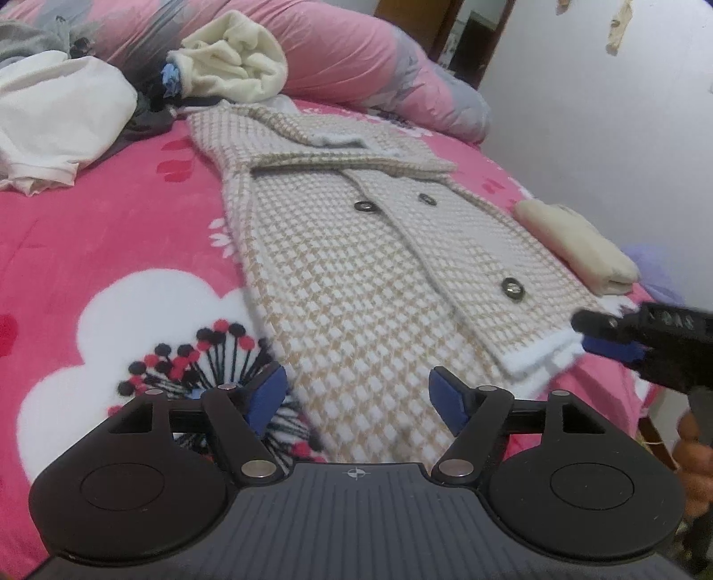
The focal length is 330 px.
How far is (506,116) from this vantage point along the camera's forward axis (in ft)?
5.337

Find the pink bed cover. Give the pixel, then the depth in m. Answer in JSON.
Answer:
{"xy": [112, 232], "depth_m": 0.228}

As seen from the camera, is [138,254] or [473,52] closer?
[138,254]

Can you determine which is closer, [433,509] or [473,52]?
[433,509]

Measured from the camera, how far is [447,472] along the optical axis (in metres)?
0.060

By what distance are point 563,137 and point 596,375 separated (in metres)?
1.563

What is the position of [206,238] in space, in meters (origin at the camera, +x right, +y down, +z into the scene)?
(-0.130, -0.048, 0.263)

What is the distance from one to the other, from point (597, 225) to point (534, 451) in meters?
1.574

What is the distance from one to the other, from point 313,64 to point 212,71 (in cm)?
27.0

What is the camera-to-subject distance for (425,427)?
18.3 centimetres

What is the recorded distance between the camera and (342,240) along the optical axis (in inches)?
11.73

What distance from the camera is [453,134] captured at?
101.0 cm

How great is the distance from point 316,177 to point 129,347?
301 mm

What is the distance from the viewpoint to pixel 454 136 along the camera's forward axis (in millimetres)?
1025

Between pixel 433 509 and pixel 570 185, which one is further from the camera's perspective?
pixel 570 185

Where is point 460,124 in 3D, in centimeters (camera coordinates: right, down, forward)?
(34.2, -56.7, 98.3)

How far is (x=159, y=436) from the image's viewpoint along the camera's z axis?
6.5 cm

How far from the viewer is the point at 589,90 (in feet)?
3.628
